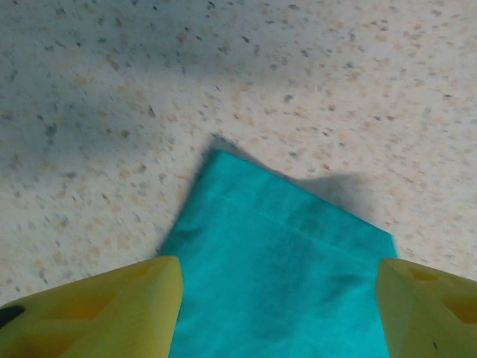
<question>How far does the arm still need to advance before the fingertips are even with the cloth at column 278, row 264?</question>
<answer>approximately 4.2 centimeters</answer>
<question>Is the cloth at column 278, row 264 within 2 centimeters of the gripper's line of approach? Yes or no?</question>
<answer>no</answer>
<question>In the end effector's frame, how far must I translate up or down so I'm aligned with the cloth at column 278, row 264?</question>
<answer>3.9 centimeters down</answer>
